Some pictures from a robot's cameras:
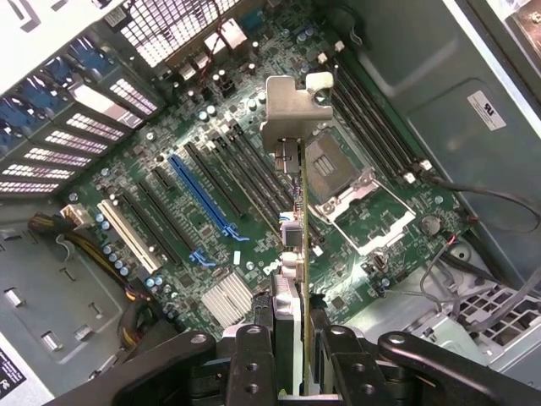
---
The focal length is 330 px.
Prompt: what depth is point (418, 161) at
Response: 326 mm

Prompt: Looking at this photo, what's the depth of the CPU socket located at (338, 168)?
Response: 335 mm

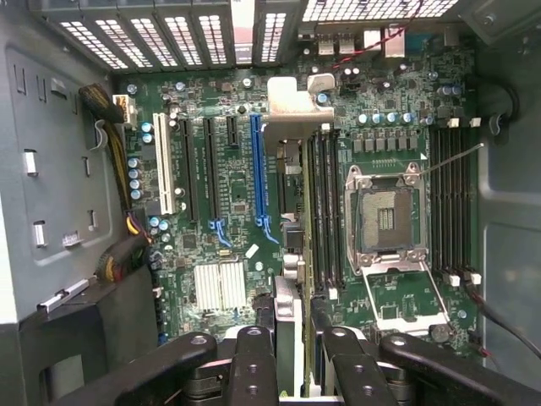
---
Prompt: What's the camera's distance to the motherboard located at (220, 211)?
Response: 297 mm

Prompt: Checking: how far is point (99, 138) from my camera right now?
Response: 255 mm

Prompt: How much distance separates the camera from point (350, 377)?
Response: 79 mm

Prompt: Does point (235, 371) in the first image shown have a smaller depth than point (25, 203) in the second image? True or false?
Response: True

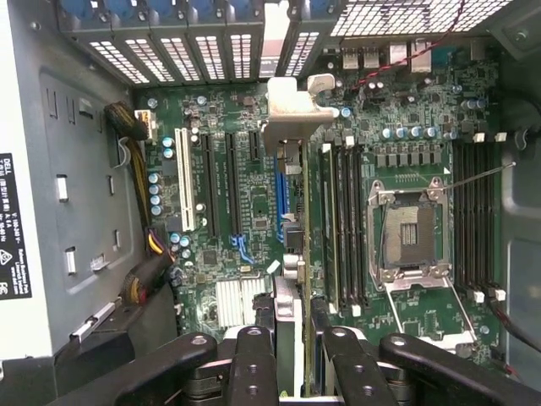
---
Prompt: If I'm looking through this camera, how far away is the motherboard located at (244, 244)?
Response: 296 mm

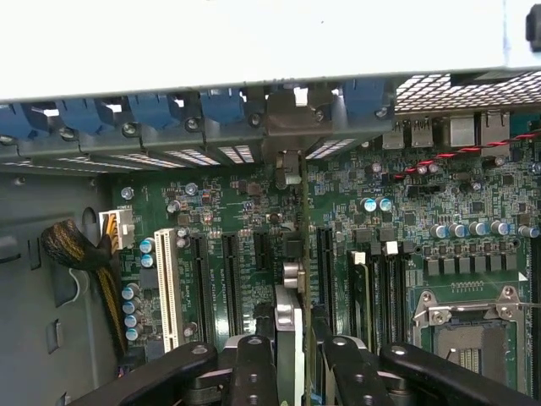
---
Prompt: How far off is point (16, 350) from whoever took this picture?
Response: 138 mm

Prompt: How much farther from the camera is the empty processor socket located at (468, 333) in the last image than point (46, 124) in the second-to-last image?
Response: 61 mm

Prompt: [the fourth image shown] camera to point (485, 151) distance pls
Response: 190 mm

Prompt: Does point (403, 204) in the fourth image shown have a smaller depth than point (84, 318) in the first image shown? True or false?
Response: True

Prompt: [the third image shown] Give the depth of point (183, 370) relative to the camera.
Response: 91 mm

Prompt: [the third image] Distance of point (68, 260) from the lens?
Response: 171 mm

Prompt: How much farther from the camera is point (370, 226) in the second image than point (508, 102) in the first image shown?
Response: 105 mm

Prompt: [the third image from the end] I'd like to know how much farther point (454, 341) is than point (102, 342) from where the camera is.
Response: 137 mm

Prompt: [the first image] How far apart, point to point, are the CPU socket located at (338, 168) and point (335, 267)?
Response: 101 mm

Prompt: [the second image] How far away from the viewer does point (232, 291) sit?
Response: 300 mm

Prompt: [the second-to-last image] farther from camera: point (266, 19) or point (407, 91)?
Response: Point (407, 91)

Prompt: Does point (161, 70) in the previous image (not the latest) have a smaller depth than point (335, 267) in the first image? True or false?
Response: True

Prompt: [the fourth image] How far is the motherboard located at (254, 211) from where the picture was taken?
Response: 217 mm

